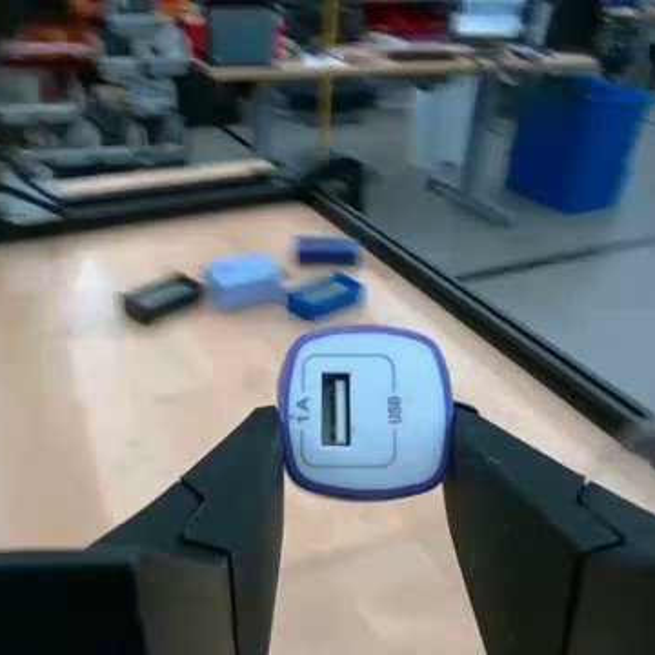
What does the blue bin @ (x=574, y=141) measure across? Roughly is fine. Spell it out. Fifty-eight centimetres.
What is the true 3D distance from the purple-and-white USB charger @ (x=366, y=410) to the blue bin @ (x=574, y=141)? Roughly is fine. Spell it out. Three hundred ten centimetres.
What would you say the width of the purple-and-white USB charger @ (x=366, y=410) is? Roughly is fine. Spell it out. Three centimetres.
Find the depth of the blue bin @ (x=574, y=141). Roughly is fine. Spell it out. Two hundred seventy-seven centimetres.
